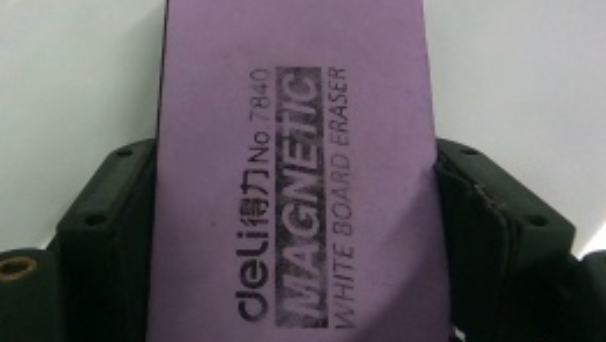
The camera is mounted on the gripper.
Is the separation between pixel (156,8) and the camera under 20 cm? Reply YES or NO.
YES
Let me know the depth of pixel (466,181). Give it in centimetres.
8.0
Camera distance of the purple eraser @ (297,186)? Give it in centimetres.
8.3
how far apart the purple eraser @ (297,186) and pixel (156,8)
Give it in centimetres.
7.7
